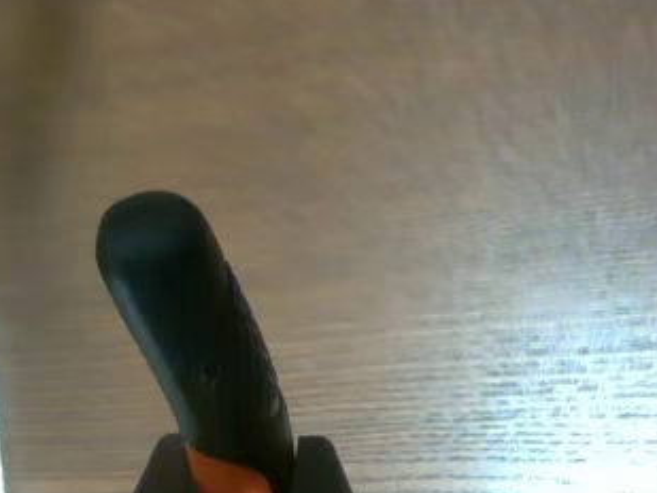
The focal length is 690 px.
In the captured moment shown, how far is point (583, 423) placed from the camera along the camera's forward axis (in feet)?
0.69

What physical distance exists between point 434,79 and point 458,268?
2.02 inches

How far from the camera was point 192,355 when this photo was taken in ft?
0.25

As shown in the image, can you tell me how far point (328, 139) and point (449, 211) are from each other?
38 millimetres

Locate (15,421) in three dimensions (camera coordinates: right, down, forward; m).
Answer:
(-0.098, 0.055, 0.208)

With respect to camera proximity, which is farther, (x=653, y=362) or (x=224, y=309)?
(x=653, y=362)

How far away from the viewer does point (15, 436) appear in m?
0.21

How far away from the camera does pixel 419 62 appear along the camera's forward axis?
17.4 centimetres

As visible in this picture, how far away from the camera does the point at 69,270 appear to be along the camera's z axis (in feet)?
0.63

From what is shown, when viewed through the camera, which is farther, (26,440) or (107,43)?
(26,440)

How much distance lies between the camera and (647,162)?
0.604 ft

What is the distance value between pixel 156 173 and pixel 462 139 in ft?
0.27

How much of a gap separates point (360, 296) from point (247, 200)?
0.04 m

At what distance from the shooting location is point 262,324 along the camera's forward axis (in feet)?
0.65

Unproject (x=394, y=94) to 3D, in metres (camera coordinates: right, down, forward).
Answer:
(0.016, -0.039, 0.177)

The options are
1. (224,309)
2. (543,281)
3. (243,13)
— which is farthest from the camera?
(543,281)

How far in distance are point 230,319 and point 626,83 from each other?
138mm

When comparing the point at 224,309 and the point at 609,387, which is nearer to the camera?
the point at 224,309

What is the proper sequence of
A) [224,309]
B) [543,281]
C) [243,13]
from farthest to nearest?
[543,281]
[243,13]
[224,309]

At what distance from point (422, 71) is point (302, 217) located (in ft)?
0.16

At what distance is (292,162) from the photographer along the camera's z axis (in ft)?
0.60

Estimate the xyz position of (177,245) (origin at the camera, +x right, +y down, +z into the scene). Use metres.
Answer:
(-0.017, 0.000, 0.075)

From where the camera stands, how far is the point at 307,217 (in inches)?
7.37
